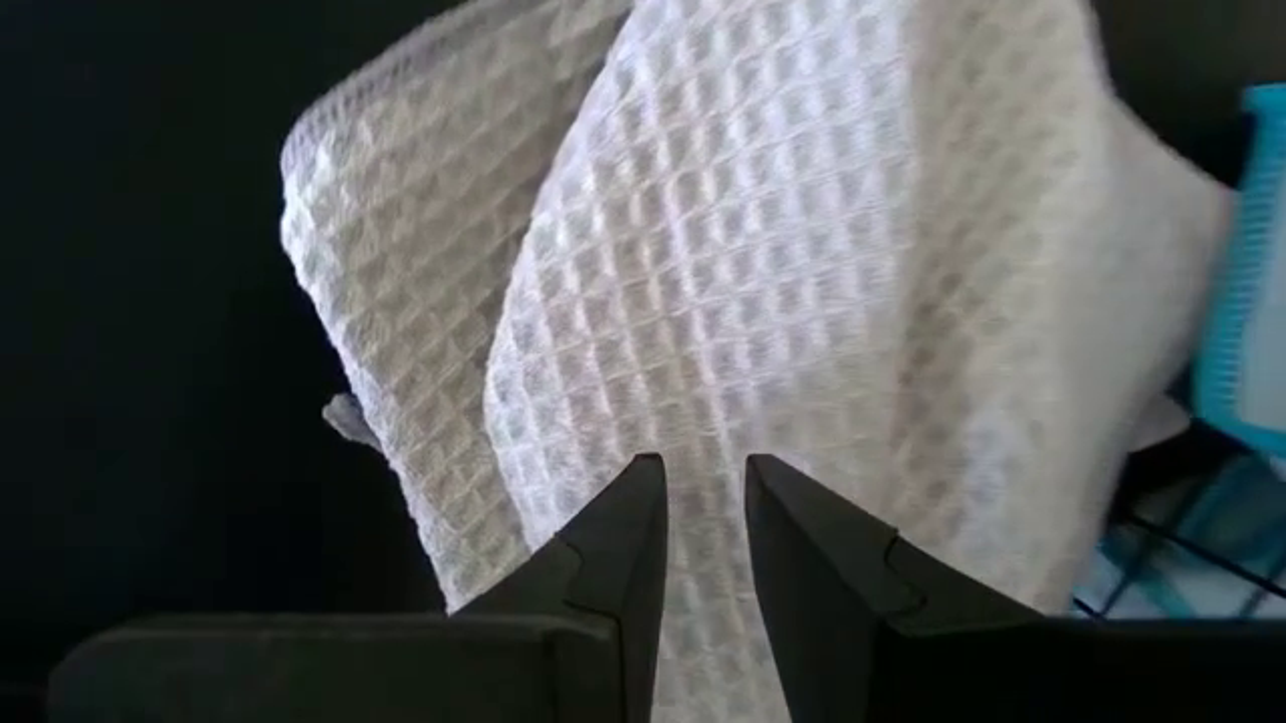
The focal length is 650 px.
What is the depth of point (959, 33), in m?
0.12
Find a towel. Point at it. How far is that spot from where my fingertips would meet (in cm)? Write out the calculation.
Where the fingertips would meet: at (709, 481), depth: about 11.0 cm
Towel: at (704, 231), depth: about 11.4 cm
Ahead = object depth - fingertip depth = 11.4 - 11.0 = 0.4 cm
Right of the fingertips: about 0.0 cm
Down from the fingertips: about -4.3 cm
Straight-line distance = sqrt(ahead^2 + right^2 + down^2) = sqrt(0.4^2 + 0.0^2 + (-4.3)^2) = 4.3 cm
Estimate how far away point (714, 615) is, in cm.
12.3
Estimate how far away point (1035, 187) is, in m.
0.13
